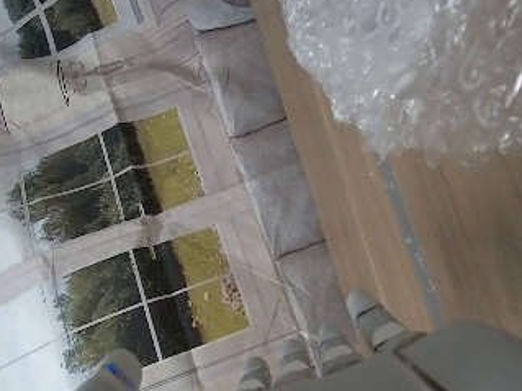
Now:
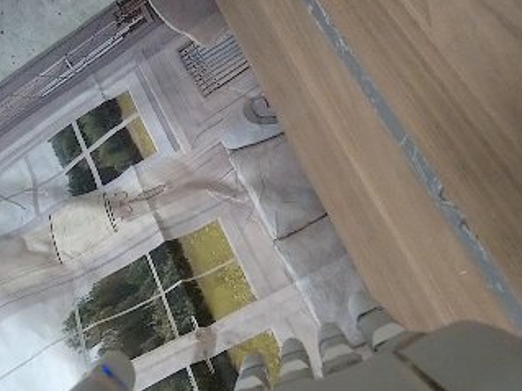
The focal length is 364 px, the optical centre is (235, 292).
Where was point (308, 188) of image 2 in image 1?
[272, 87]
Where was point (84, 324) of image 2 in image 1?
[29, 198]
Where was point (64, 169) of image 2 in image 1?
[14, 25]
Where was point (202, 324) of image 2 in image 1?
[148, 212]
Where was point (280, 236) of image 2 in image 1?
[237, 134]
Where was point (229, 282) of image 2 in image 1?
[181, 174]
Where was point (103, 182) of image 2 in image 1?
[58, 48]
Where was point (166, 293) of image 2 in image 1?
[115, 177]
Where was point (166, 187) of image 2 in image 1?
[125, 63]
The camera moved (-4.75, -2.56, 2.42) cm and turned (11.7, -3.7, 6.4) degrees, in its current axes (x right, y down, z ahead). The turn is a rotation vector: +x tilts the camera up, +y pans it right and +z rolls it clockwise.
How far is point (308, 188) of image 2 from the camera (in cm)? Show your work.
Match in image 1: (272, 87)
Lens distortion: small, but non-square pixels can throw off triangulation
Depth ~ 57.9 cm
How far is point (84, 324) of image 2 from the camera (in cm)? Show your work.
Match in image 1: (29, 198)
Lens distortion: small, but non-square pixels can throw off triangulation
Depth ~ 53.8 cm
